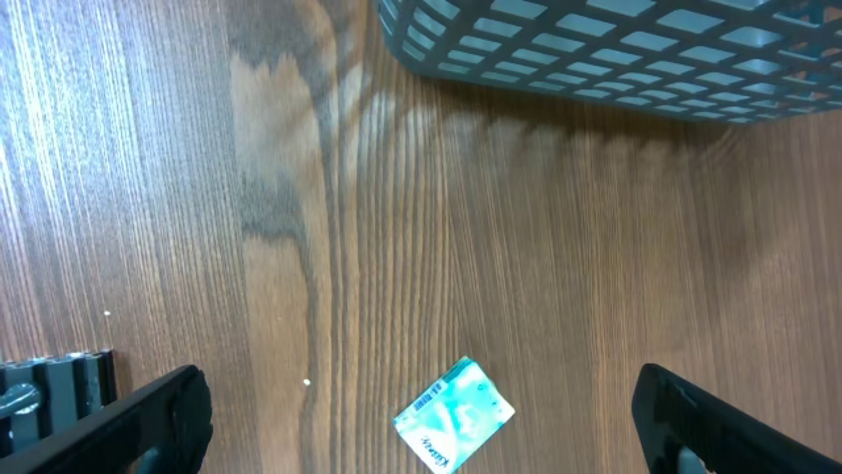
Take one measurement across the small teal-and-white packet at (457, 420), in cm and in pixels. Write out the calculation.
True size ≈ 5.7 cm
Edge pixels: (427, 388), (481, 446)
Size in the image = √((481 - 427)² + (446 - 388)²) = 79 px
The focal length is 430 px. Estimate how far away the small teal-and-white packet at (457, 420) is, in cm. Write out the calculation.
Depth = focal length · true size / size in the image = 430 · 5.7 / 79 = 31.0 cm
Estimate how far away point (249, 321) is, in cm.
29.6
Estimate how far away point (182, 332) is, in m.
0.285
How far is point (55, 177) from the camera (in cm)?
26.6
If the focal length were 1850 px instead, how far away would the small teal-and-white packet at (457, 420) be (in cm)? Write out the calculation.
Depth = focal length · true size / size in the image = 1850 · 5.7 / 79 = 133.5 cm
